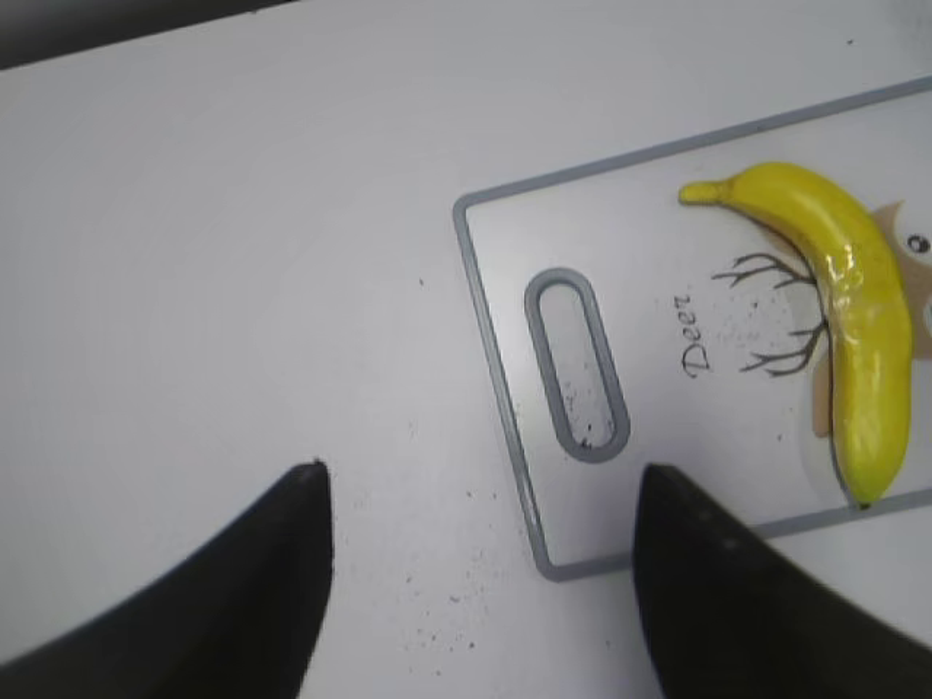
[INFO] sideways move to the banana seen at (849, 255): right by 7.2 inches
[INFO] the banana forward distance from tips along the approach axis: 9.7 inches
